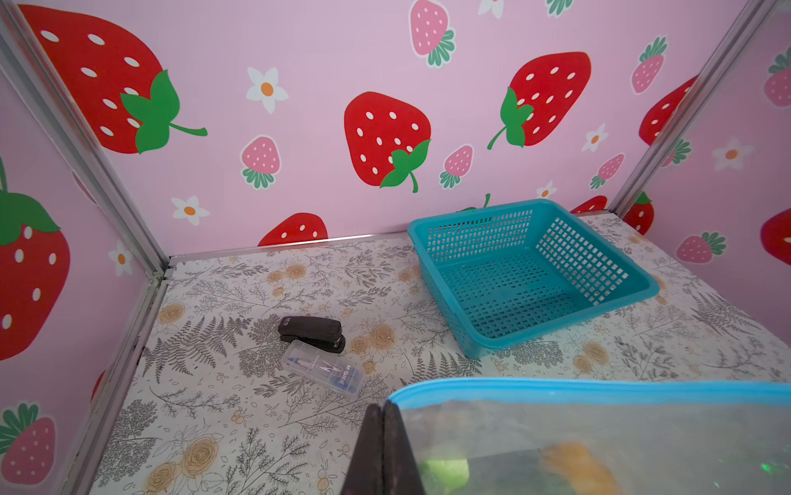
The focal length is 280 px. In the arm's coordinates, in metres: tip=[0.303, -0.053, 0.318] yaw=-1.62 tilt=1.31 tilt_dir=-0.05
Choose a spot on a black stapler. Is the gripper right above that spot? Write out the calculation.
Black stapler: pixel (311, 333)
Spot straight below the gripper: below the picture
Offset right in the picture ≈ -0.102 m
Offset up in the picture ≈ 0.212 m
Picture right, in the arm's axes = (cos(yaw), sin(yaw)) = (cos(-1.62), sin(-1.62)) = (-0.049, -0.999)
Picture up, in the arm's axes = (-sin(yaw), cos(yaw)) = (0.999, -0.049)
Move = offset right × picture right + offset up × picture up = -0.102 × (-0.049, -0.999) + 0.212 × (0.999, -0.049) = (0.217, 0.092) m
Goal = tip + move = (0.303, -0.053) + (0.217, 0.092) = (0.520, 0.039) m
Length of the move = √(0.217² + 0.092²) = 0.236 m
Lined up (within 0.02 m)? 0.236 ≥ 0.02, so no
